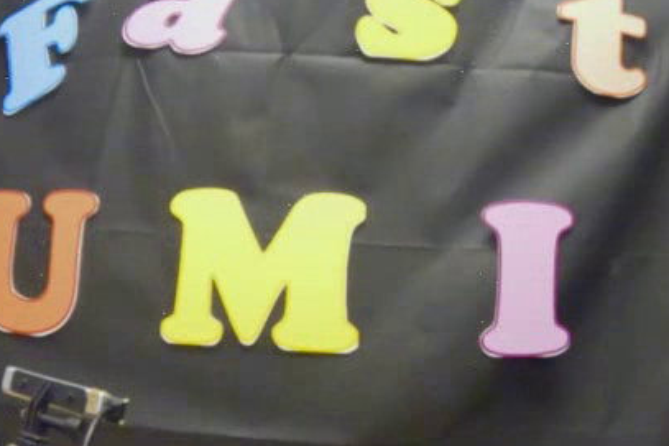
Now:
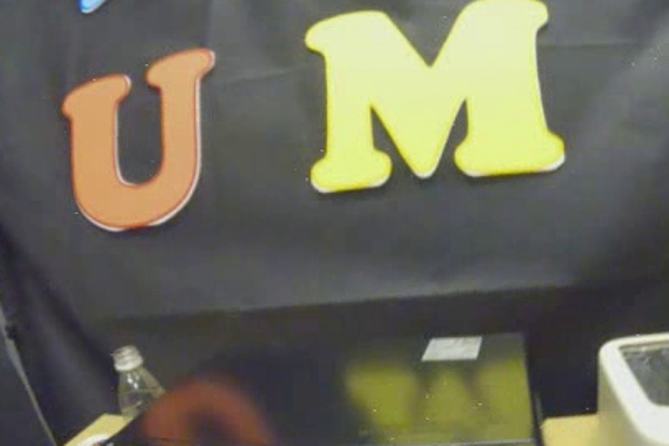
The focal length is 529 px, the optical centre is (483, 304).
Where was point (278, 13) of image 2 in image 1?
[155, 171]
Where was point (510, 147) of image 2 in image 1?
[316, 331]
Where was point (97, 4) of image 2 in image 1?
[16, 109]
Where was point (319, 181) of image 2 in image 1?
[166, 334]
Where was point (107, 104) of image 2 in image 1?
[9, 217]
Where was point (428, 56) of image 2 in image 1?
[263, 241]
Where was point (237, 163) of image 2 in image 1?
[105, 303]
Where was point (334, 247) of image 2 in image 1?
[173, 386]
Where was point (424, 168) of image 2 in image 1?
[247, 338]
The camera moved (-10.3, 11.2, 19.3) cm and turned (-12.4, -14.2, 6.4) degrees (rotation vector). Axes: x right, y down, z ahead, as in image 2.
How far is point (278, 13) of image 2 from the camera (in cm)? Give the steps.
In image 1: (155, 171)
Lens distortion: too large to triangulate
Depth by eye ≈ 63.5 cm
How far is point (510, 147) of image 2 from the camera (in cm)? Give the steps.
In image 1: (316, 331)
Lens distortion: too large to triangulate
Depth by eye ≈ 67.6 cm
